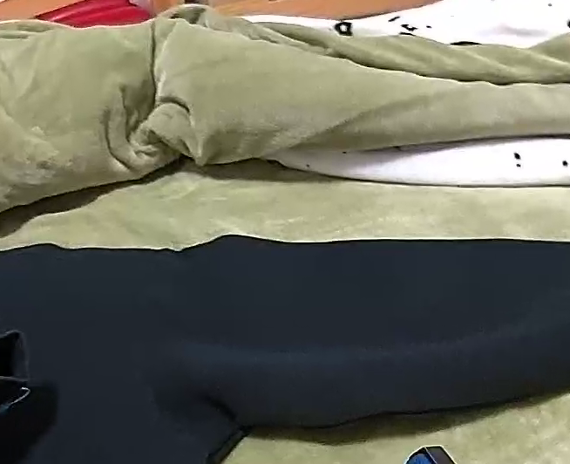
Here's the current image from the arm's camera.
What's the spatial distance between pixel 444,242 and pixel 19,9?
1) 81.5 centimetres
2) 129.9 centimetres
1)
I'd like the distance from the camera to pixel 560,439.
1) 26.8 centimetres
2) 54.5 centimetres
1)
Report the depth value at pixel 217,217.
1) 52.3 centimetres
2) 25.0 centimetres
1)
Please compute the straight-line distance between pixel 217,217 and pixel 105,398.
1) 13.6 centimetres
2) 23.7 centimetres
2)
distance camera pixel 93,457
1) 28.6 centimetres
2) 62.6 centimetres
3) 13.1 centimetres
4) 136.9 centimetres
1)
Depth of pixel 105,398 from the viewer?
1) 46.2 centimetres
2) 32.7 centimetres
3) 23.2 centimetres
2)
